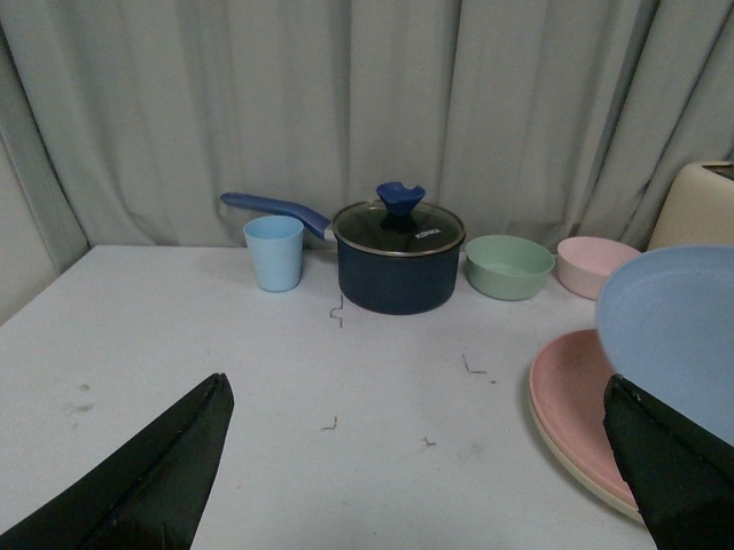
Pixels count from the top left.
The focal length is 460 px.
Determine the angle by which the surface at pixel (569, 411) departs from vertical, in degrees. 81
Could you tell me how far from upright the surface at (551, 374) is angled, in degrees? 57
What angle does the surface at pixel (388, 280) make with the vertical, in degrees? 9
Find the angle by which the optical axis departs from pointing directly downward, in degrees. 61
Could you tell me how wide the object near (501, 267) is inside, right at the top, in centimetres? 11.2
